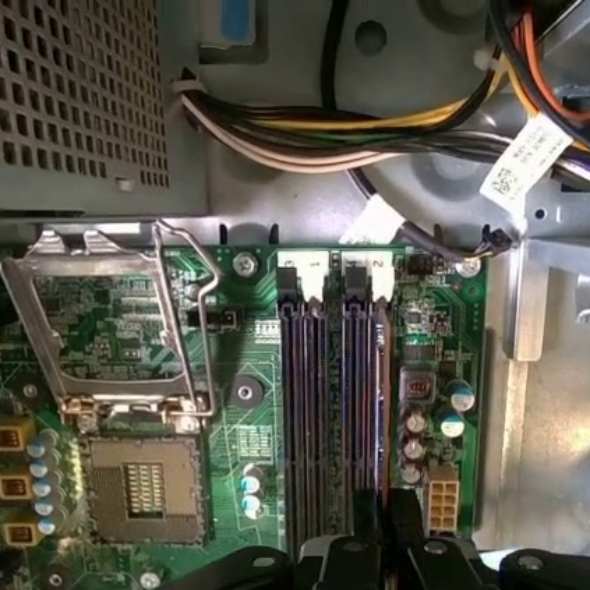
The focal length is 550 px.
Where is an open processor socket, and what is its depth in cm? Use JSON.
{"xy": [144, 490], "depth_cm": 19.8}
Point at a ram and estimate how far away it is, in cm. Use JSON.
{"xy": [382, 405], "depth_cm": 18.4}
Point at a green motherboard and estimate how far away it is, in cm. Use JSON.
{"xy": [241, 460], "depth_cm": 19.6}
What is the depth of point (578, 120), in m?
0.148
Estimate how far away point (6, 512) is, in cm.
20.1
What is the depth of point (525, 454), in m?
0.210
